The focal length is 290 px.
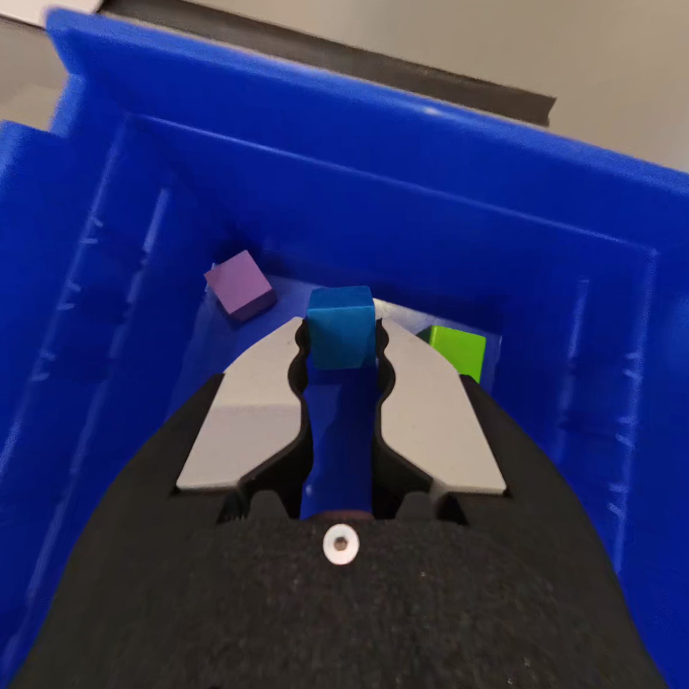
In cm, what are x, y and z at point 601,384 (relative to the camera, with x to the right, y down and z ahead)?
(10.1, 1.6, 11.3)

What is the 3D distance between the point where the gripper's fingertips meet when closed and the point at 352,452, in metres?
0.08

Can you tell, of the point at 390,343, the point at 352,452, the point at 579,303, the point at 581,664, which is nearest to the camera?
the point at 581,664

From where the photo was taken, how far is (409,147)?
0.09 m

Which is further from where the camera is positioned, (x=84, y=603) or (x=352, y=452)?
(x=352, y=452)

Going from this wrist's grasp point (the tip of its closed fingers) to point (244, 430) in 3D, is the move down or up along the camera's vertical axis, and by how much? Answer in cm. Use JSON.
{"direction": "down", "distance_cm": 3.2}

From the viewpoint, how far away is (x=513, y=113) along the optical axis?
0.20 metres

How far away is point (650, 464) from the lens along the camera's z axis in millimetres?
92

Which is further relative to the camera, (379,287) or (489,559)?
(379,287)

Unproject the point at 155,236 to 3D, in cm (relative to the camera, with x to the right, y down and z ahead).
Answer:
(-8.3, -4.7, 12.6)

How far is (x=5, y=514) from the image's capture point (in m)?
0.09

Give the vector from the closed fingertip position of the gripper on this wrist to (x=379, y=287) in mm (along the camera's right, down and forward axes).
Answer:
(22, -25, 36)

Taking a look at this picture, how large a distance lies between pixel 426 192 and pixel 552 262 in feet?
0.23

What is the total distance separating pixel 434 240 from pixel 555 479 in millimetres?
104

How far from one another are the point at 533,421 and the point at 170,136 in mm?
198

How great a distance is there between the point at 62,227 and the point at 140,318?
1.82 inches

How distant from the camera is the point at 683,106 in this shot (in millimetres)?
208

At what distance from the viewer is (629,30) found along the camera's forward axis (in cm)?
21.3

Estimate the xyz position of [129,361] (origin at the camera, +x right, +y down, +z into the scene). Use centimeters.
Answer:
(-9.5, 0.7, 12.7)

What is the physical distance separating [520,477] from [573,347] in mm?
95

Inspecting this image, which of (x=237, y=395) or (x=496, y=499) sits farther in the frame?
(x=237, y=395)

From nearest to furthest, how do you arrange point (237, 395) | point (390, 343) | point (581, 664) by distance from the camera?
point (581, 664)
point (237, 395)
point (390, 343)

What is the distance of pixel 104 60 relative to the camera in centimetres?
8.5

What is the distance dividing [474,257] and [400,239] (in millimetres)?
36

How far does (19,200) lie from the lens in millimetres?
78

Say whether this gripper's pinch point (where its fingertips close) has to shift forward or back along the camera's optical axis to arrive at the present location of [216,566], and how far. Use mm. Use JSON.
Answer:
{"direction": "back", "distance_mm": 97}

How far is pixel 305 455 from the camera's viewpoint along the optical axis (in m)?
0.07
